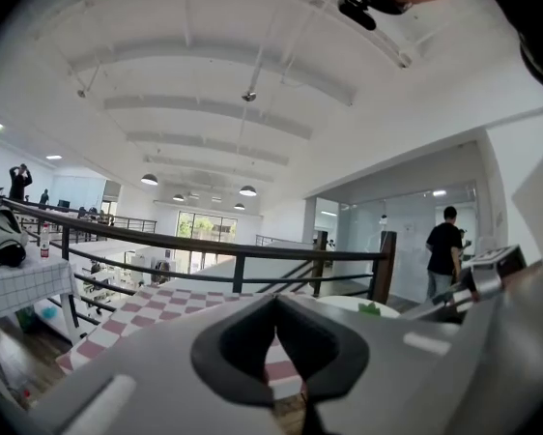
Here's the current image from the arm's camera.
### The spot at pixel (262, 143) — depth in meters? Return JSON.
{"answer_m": 3.95}

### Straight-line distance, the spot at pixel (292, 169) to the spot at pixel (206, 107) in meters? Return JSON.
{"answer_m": 2.89}

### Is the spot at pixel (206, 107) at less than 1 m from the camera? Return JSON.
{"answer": false}

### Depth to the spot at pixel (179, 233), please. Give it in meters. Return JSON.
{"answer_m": 5.20}

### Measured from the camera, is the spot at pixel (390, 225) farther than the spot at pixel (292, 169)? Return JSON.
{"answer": false}

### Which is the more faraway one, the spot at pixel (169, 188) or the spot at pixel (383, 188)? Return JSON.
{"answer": "spot at pixel (169, 188)"}

